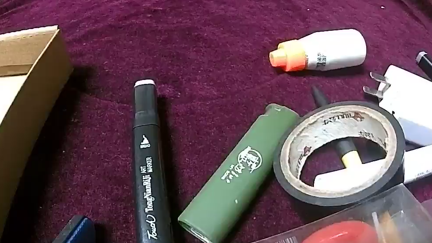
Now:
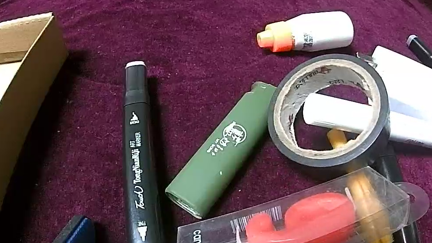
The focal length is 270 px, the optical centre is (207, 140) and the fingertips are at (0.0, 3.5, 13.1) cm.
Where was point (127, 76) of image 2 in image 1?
[136, 96]
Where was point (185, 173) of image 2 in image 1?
[198, 201]
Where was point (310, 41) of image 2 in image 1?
[323, 61]
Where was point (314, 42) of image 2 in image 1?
[328, 61]
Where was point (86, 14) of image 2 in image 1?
[91, 27]
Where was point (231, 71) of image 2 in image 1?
[242, 91]
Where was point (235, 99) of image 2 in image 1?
[248, 122]
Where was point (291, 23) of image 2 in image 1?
[304, 42]
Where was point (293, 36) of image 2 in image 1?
[306, 55]
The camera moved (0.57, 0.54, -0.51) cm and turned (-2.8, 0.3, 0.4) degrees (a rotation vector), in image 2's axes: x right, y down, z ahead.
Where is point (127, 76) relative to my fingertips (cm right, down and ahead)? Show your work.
Same point in image 1: (136, 96)
Lens distortion: small
Corrected for the turn = (136, 96) rotated by (2.8, -0.3, -0.4) degrees = (133, 83)
Shift in y = 83 - 76 = 7 px, too small to triangulate
Depth by eye ≈ 14.4 cm
Right of the camera ≈ -4.5 cm
Down from the camera ≈ -3.6 cm
Offset = (right, down, depth) - fingertips = (-4.5, -3.6, 14.4) - (0.0, 3.5, 13.1) = (-4.5, -7.1, 1.3) cm
Between the fingers? no
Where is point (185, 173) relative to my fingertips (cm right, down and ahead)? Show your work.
Same point in image 1: (198, 201)
Lens distortion: small
Corrected for the turn = (198, 201) rotated by (2.8, -0.3, -0.4) degrees = (197, 187)
Shift in y = 187 - 173 = 14 px
Pixels from centre = 187 - 140 = 47 px
Depth = (focal length × move down - pixels from centre × move ahead) / shift = (270 × 0.54 - 47 × (-0.51)) / 14 = (145.8 - (-23.97)) / 14 = 169.77 / 14 = 12.1 cm
Right of the camera = (x - centre x) × depth / focal length = (185 - 207) × 12.1 / 270 = -1.0 cm
Down from the camera = (y - centre y) × depth / focal length = (173 - 140) × 12.1 / 270 = 1.5 cm
Offset = (right, down, depth) - fingertips = (-1.0, 1.5, 12.1) - (0.0, 3.5, 13.1) = (-1.0, -2.0, -1.0) cm
Between the fingers? no
